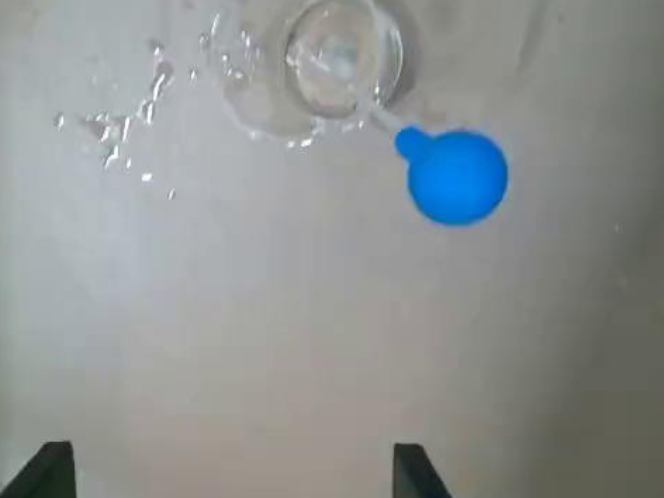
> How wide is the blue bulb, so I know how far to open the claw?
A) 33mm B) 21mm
A
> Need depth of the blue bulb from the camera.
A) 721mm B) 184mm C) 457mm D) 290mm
B
